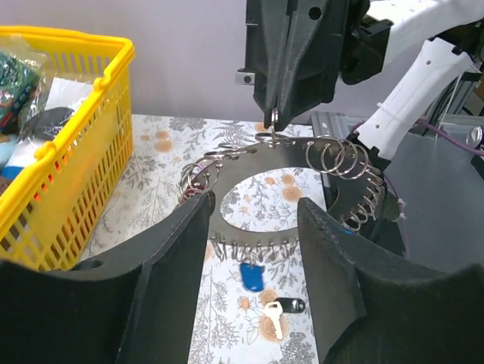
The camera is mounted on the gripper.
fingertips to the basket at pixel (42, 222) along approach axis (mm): 117
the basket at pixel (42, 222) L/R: left
